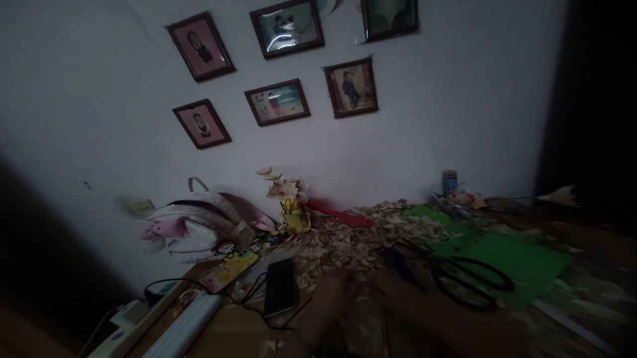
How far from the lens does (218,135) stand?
608 mm

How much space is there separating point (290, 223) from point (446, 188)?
65.5 cm

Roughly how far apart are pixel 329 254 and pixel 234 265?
0.30 metres

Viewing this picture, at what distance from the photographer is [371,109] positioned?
54.9 cm

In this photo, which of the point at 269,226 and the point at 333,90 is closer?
the point at 333,90

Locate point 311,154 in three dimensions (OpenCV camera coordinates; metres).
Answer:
(-0.028, -0.120, 0.630)

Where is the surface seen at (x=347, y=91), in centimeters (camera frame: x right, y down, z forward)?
(9.9, -38.9, 52.7)

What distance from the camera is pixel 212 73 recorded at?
526mm

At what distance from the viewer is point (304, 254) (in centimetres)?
44.7

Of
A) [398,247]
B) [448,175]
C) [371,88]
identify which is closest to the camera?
[398,247]

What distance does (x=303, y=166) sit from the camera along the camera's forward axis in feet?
2.12

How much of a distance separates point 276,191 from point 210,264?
0.41 metres

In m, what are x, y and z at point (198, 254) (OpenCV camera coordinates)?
(-0.380, 0.327, 0.494)

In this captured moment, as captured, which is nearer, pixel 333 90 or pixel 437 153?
pixel 333 90

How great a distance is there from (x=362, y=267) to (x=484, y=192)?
668 millimetres

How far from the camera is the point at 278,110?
0.56 metres

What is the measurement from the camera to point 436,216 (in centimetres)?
55.0

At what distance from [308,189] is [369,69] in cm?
55.1

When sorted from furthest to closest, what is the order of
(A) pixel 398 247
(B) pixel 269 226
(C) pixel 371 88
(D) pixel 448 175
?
(B) pixel 269 226 → (D) pixel 448 175 → (C) pixel 371 88 → (A) pixel 398 247

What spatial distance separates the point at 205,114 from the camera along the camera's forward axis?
1.915 feet

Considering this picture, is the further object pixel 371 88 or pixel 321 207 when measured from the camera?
pixel 321 207

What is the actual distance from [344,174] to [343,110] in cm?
31.8

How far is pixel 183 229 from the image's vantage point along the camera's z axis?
1.450ft
